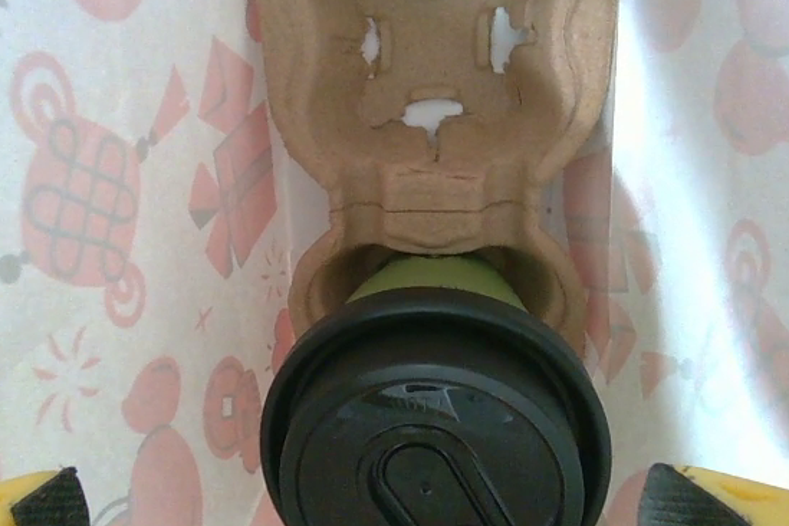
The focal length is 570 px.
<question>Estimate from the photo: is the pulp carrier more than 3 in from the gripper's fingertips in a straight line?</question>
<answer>Yes.</answer>
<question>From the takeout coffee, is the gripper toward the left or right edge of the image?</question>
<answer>left</answer>
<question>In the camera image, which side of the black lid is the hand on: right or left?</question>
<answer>left</answer>
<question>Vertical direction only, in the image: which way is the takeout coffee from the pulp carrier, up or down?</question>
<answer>down</answer>
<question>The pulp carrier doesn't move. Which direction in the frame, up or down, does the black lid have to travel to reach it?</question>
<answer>up</answer>
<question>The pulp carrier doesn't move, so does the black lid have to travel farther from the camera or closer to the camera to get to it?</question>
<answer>farther</answer>
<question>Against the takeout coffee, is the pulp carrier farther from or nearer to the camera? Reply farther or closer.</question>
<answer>farther</answer>
